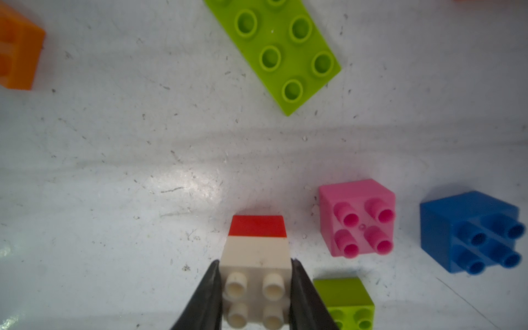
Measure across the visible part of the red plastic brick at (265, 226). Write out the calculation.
True size ~ 3.0 cm
Edge pixels: (230, 226), (285, 226)
Apparent size = 285 - 230 = 55 px
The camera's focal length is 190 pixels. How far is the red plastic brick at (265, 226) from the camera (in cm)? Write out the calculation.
Depth = focal length * true size / apparent size = 190 * 3.0 / 55 = 10.4 cm
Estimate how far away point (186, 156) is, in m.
0.103
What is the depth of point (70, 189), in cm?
11.0
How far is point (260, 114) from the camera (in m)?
0.096
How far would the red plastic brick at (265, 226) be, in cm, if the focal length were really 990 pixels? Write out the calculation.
Depth = focal length * true size / apparent size = 990 * 3.0 / 55 = 54.0 cm
